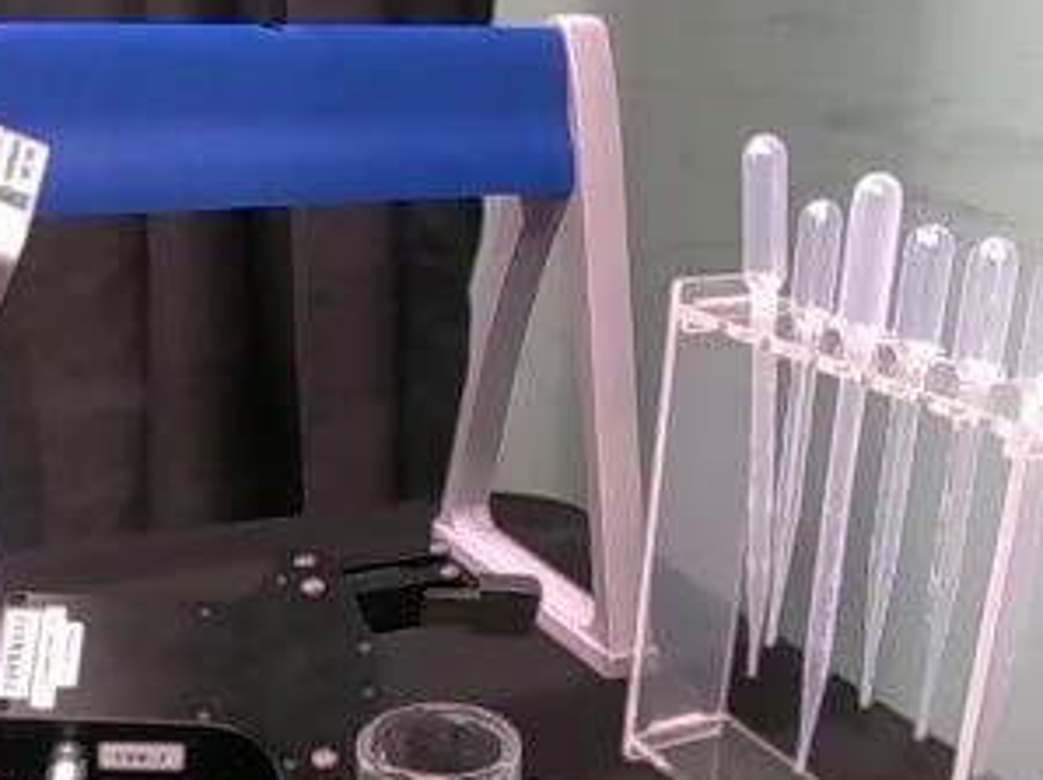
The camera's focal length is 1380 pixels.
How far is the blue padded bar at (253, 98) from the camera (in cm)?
51.9
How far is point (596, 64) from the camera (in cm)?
58.7
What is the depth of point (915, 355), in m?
0.418
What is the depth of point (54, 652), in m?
0.345
